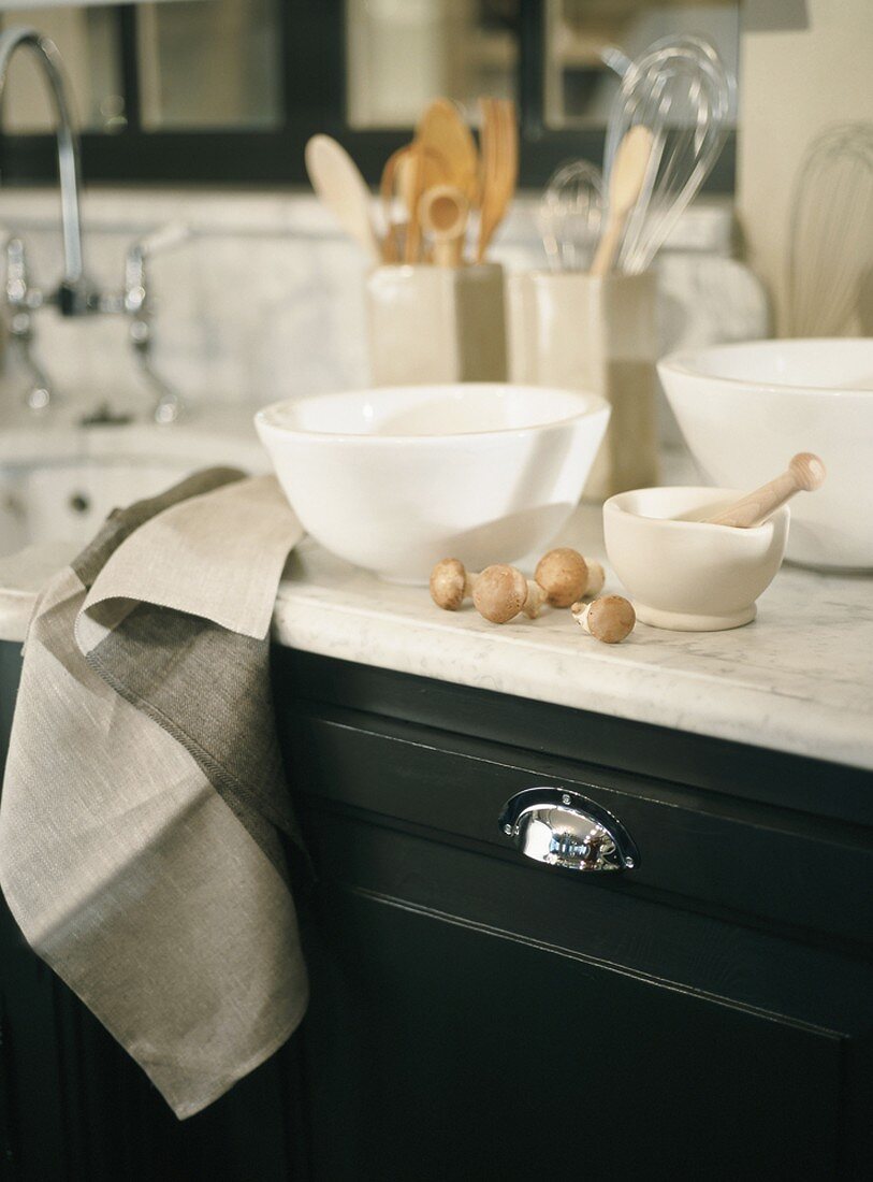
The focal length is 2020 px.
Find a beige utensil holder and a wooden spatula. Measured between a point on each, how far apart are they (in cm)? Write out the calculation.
Beige utensil holder: at (594, 361), depth ≈ 174.0 cm
Wooden spatula: at (496, 167), depth ≈ 182.5 cm
Difference in the image plane ≈ 20.2 cm
Depth difference = 182.5 − 174.0 = 8.5 cm
Total distance = √(difference in the image plane² + depth difference²) = √(20.2² + 8.5²) = 21.9 cm
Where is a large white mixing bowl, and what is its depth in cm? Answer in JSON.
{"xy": [433, 472], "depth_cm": 145.1}
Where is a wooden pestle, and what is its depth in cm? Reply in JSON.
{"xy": [774, 493], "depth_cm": 138.6}
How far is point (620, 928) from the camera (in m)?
1.42
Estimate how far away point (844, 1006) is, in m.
1.34
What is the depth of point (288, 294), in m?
2.37
